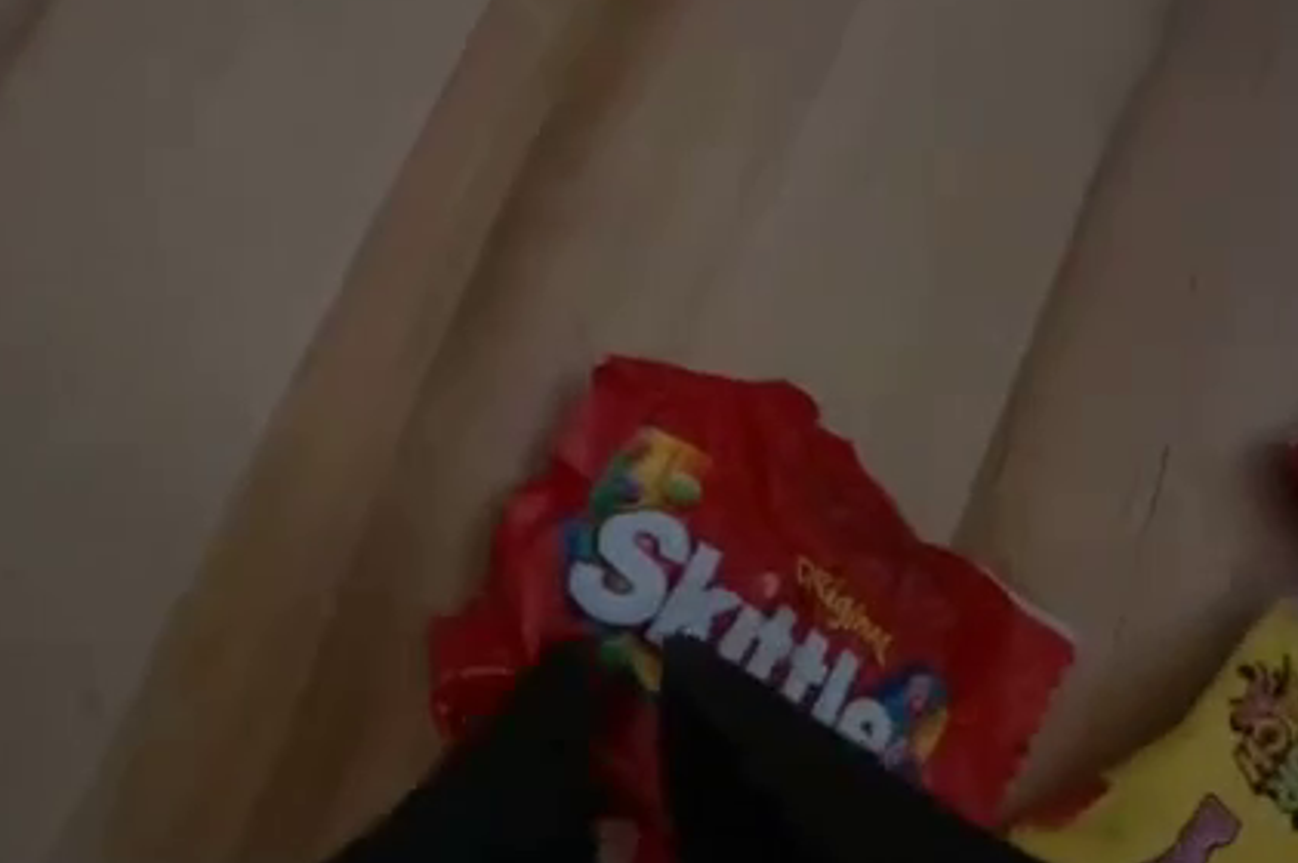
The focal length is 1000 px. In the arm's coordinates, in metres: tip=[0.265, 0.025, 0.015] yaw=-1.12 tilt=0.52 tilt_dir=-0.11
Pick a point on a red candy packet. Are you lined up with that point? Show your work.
Red candy packet: at (707, 525)
Going straight down, the gripper lands at: (576, 675)
Offset right in the image ~ 0.009 m
Offset up in the image ~ 0.018 m
Image right, in the arm's axes = (cos(yaw), sin(yaw)) = (cos(-1.12), sin(-1.12)) = (0.436, -0.900)
Image up, in the arm's axes = (-sin(yaw), cos(yaw)) = (0.900, 0.436)
Move = offset right * image right + offset up * image up = 0.009 * (0.436, -0.900) + 0.018 * (0.900, 0.436) = (0.020, 0.000) m
Target = tip + move = (0.265, 0.025) + (0.020, 0.000) = (0.285, 0.025) m
Length of the move = sqrt(0.020**2 + 0.000**2) = 0.02000 m
Lined up (within 0.02 m)? 0.02000 >= 0.02, so no
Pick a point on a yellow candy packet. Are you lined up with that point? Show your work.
Yellow candy packet: at (1256, 802)
Going straight down, the gripper lands at: (576, 675)
Offset right in the image ~ 0.101 m
Offset up in the image ~ -0.020 m
Image right, in the arm's axes = (cos(yaw), sin(yaw)) = (cos(-1.12), sin(-1.12)) = (0.436, -0.900)
Image up, in the arm's axes = (-sin(yaw), cos(yaw)) = (0.900, 0.436)
Move = offset right * image right + offset up * image up = 0.101 * (0.436, -0.900) + (-0.020) * (0.900, 0.436) = (0.026, -0.100) m
Target = tip + move = (0.265, 0.025) + (0.026, -0.100) = (0.291, -0.075) m
Length of the move = sqrt(0.026**2 + (-0.100)**2) = 0.103 m
Lined up (within 0.02 m)? 0.103 >= 0.02, so no
